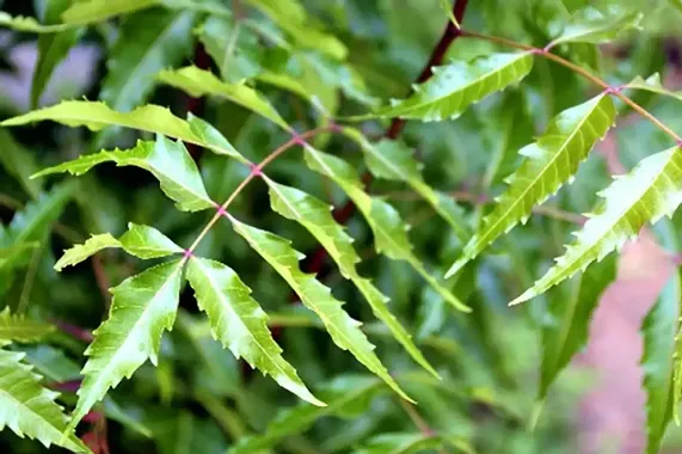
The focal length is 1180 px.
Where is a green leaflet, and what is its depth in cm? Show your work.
Position in the image: (339, 255)
Edge pixels: (265, 176), (437, 376)
Apparent span = √((437 − 265)² + (376 − 176)²) = 264 px
Real span ≈ 6.8 cm
Depth = focal length × real span / apparent span = 1180 × 6.8 / 264 = 30.4 cm
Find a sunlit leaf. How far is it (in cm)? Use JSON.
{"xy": [624, 213], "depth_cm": 27.6}
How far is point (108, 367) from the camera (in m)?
0.27
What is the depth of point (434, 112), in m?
0.31
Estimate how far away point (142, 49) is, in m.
0.36
